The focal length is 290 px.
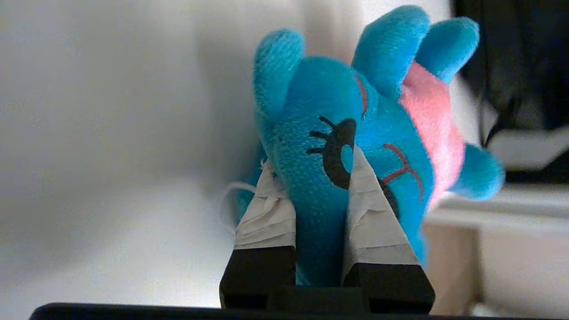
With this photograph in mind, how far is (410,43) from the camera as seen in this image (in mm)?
147

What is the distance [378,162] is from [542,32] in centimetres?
40.7

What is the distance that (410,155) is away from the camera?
0.14 m

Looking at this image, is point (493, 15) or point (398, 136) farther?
point (493, 15)

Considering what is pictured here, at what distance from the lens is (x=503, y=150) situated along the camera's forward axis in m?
0.47

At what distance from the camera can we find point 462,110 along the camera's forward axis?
42.3 cm

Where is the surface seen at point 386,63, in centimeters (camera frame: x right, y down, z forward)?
(5.1, -5.1, 14.6)

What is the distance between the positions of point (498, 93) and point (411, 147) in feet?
1.27

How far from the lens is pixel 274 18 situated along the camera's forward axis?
193mm

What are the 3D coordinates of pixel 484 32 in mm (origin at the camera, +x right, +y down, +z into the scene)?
(270, -179, 387)

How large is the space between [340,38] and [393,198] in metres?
0.16

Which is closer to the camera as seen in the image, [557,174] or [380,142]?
[380,142]

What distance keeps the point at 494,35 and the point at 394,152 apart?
379 millimetres

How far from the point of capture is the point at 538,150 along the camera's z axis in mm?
442

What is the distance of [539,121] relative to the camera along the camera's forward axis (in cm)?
42.3

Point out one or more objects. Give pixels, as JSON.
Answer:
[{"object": "teal-blue toy", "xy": [355, 120]}]

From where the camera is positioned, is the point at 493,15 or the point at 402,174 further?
the point at 493,15

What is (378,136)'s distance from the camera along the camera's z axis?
0.14 m
